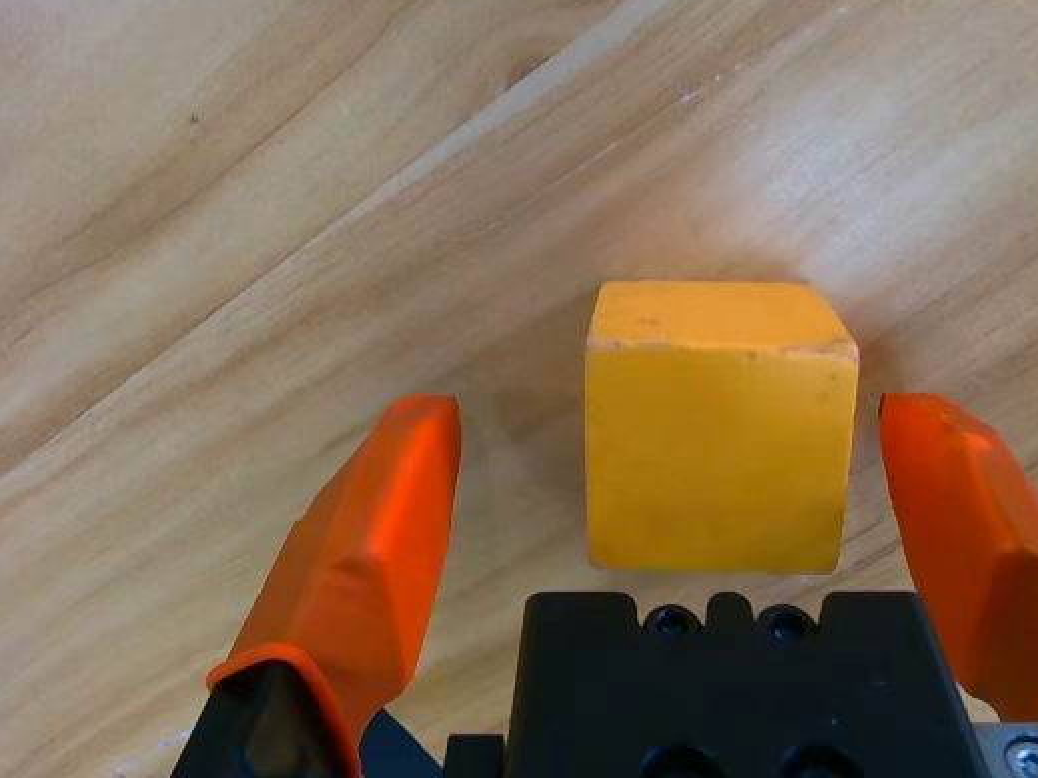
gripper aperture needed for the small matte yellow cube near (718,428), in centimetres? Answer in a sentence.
To grasp the small matte yellow cube near (718,428), the gripper must open about 4.0 cm.

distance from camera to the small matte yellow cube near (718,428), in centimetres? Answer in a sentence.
Looking through the camera, the small matte yellow cube near (718,428) is about 11.6 cm away.

